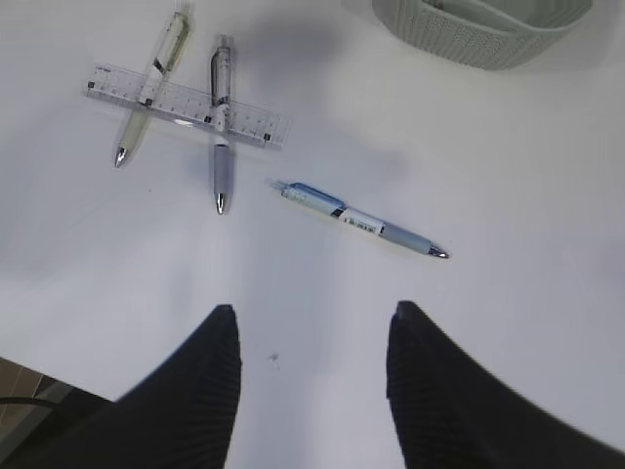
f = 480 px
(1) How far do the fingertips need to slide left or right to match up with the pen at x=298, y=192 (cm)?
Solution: It comes to 0.5 cm left.
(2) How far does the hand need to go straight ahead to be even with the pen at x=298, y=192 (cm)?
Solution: 25.0 cm from the fingertips.
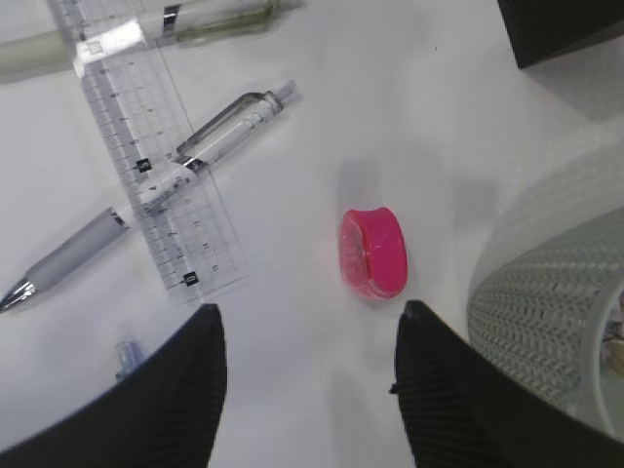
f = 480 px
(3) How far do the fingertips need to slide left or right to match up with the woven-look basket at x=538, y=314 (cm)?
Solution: It comes to 8.6 cm right.
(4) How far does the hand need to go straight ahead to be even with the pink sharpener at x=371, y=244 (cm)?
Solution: 7.3 cm from the fingertips.
